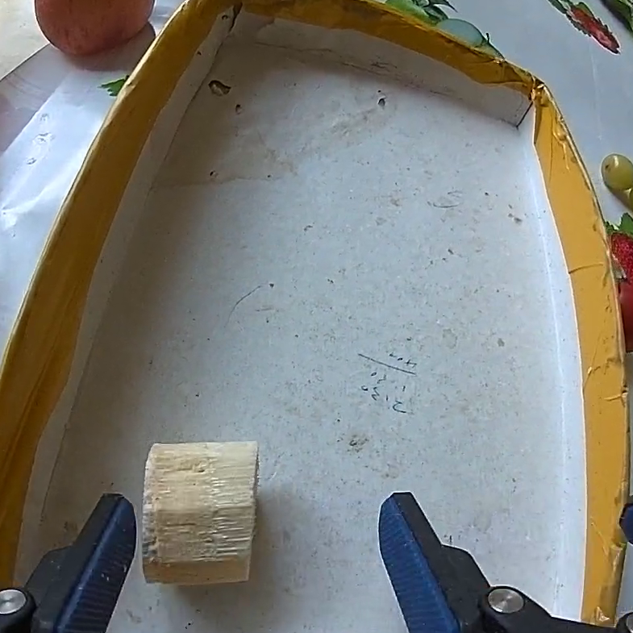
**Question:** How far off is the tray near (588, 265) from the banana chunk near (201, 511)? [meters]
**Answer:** 0.18 m

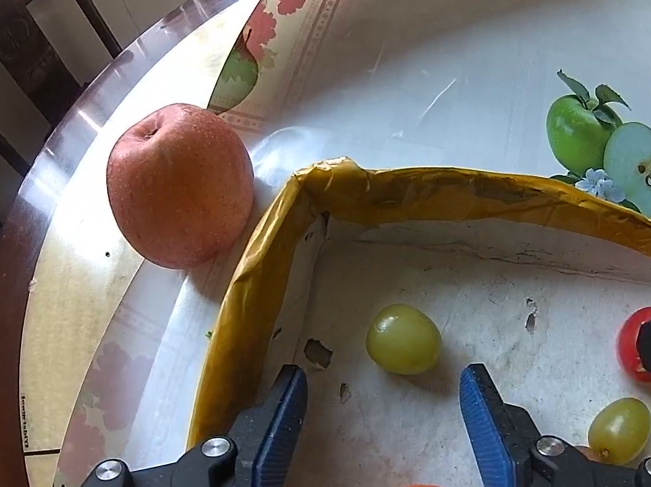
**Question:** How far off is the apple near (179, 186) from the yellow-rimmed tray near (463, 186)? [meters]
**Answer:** 0.11 m

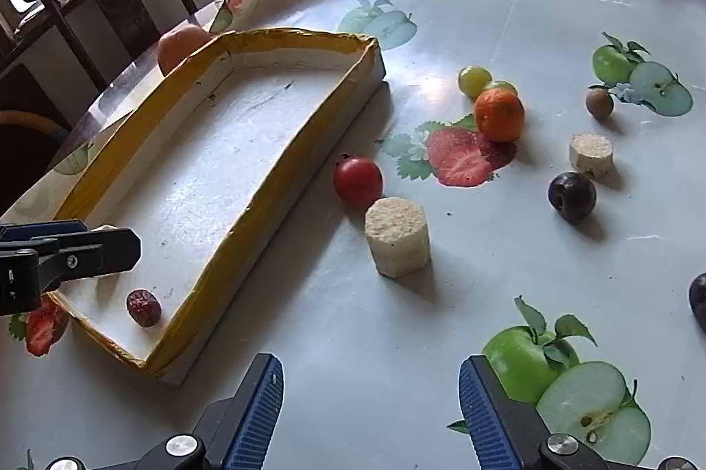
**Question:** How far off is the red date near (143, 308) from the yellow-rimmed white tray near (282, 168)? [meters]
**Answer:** 0.12 m

